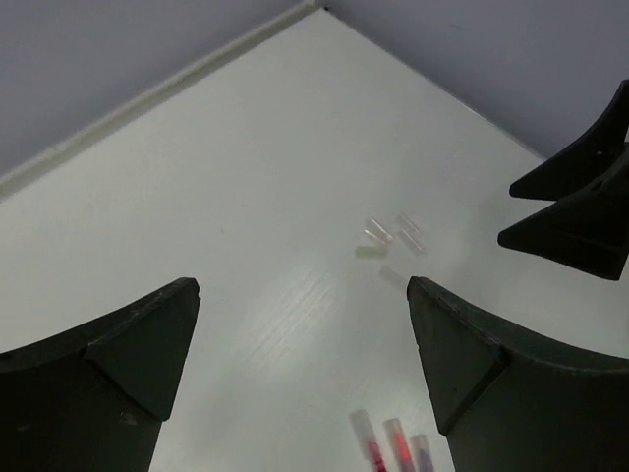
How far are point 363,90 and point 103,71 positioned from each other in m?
0.360

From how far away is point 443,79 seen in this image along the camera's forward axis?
692mm

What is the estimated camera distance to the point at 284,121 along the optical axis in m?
0.537

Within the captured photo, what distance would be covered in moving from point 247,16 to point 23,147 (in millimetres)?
366

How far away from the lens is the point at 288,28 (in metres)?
0.633

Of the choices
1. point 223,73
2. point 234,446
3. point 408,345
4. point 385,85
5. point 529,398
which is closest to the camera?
point 529,398

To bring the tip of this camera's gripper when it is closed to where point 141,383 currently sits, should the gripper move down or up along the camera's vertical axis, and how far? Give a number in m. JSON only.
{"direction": "down", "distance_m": 0.021}

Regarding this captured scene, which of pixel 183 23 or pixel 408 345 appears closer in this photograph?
pixel 408 345

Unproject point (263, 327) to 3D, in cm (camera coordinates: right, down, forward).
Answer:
(-5.6, 9.1, 40.4)

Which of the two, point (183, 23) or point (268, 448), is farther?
point (183, 23)

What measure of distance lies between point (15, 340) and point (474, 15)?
2.398 ft

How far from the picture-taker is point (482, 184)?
570 millimetres

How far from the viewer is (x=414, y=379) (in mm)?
416

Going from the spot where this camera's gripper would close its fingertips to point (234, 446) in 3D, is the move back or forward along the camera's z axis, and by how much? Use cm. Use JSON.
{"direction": "forward", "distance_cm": 20.1}

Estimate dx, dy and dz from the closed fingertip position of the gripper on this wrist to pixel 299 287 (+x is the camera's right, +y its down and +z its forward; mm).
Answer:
(-14, 35, 284)

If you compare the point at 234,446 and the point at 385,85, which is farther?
the point at 385,85

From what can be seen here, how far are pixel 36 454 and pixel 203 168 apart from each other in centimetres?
43.6

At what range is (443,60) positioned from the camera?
0.670 metres

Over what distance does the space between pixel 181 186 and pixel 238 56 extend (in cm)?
25.1

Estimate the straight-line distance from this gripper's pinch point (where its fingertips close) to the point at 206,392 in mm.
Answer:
270

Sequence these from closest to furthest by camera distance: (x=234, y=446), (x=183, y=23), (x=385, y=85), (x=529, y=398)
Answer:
(x=529, y=398) → (x=234, y=446) → (x=183, y=23) → (x=385, y=85)

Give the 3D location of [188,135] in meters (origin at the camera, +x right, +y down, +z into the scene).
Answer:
(-0.166, -0.136, 0.492)

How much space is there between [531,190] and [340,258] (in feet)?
0.697

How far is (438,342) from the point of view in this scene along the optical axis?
4.43 inches

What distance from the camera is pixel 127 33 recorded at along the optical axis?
0.432m

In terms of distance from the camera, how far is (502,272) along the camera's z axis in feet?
1.658

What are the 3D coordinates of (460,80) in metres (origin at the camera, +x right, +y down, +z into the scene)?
(0.254, -0.286, 0.678)
